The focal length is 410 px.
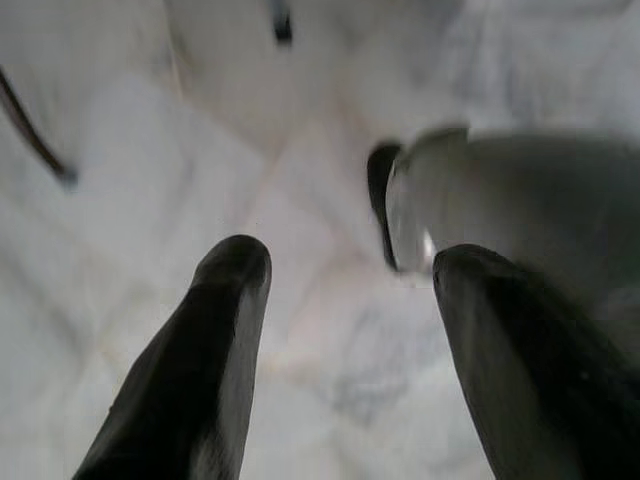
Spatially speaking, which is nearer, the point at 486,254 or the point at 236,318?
the point at 236,318

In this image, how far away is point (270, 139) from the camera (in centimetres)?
58.7

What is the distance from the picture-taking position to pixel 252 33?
0.555m

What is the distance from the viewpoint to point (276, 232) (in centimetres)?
61.6

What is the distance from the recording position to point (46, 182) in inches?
23.98

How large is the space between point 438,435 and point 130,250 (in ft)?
1.909

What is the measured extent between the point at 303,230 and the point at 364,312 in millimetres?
159

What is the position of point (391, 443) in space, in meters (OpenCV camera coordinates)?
(0.109, 0.341, 0.681)

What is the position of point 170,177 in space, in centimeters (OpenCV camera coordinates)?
(-23.3, -9.4, 60.4)

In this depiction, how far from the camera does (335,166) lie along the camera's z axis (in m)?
0.592

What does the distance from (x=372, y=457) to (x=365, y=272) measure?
0.327 metres

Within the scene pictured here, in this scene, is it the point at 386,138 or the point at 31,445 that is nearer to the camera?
the point at 386,138

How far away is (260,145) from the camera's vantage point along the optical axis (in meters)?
0.589

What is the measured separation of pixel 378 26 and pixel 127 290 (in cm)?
54.5

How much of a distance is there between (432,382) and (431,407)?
0.046 m

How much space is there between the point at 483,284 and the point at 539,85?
0.599m

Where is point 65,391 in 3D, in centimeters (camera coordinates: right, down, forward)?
(-45.1, 26.0, 69.6)

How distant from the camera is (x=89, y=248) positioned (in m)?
0.631

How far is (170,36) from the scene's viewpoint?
1.844 feet

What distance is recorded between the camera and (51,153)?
1.827 ft

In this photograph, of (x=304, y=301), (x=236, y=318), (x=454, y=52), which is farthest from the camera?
(x=304, y=301)

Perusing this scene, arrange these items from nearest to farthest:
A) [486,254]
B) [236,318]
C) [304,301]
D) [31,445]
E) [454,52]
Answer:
[236,318], [486,254], [454,52], [304,301], [31,445]

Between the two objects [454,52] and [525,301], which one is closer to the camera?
[525,301]
